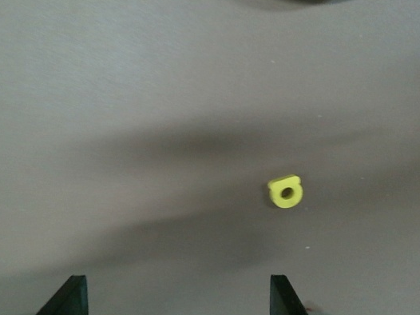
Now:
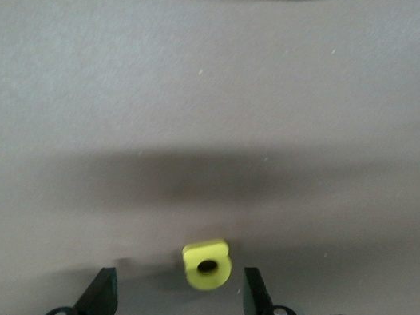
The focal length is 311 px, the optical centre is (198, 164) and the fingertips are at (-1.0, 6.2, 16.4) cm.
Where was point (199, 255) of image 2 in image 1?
[280, 185]
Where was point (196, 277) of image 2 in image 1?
[280, 199]
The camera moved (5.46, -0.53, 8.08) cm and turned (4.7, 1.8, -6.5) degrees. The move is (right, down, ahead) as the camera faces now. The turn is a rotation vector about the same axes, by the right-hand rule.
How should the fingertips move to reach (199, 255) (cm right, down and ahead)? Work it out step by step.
Same point in image 1: (280, 185)
Lens distortion: small
With the camera's turn undone = (280, 185) rotated by (-4.7, -1.8, 6.5) degrees = (266, 219)
Shift in x = 266 - 199 = 67 px
Pixels from centre = 266 - 198 = 68 px
Depth = (focal length · move right - pixels from centre · move ahead) / shift = (311 · 5.46 - 68 · 8.08) / 67 = (1698.06 - 549.44) / 67 = 1148.62 / 67 = 17.1 cm
Right of the camera = (x - centre x) · depth / focal length = (199 - 198) · 17.1 / 311 = 0.1 cm
Down from the camera = (y - centre y) · depth / focal length = (255 - 164) · 17.1 / 311 = 5.0 cm
Offset = (right, down, depth) - fingertips = (0.1, 5.0, 17.1) - (-1.0, 6.2, 16.4) = (1.1, -1.2, 0.7) cm
Between the fingers? maybe
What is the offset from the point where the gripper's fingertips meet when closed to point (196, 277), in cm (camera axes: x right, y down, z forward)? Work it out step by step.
Same point in image 1: (280, 199)
Lens distortion: small
With the camera's turn undone = (280, 199) rotated by (-4.7, -1.8, 6.5) degrees = (265, 233)
Shift in x = 265 - 196 = 69 px
Pixels from centre = 265 - 198 = 67 px
Depth = (focal length · move right - pixels from centre · move ahead) / shift = (311 · 5.46 - 67 · 8.08) / 69 = (1698.06 - 541.36) / 69 = 1156.7 / 69 = 16.8 cm
Right of the camera = (x - centre x) · depth / focal length = (196 - 198) · 16.8 / 311 = -0.1 cm
Down from the camera = (y - centre y) · depth / focal length = (277 - 164) · 16.8 / 311 = 6.1 cm
Offset = (right, down, depth) - fingertips = (-0.1, 6.1, 16.8) - (-1.0, 6.2, 16.4) = (0.9, -0.1, 0.4) cm
Between the fingers? yes
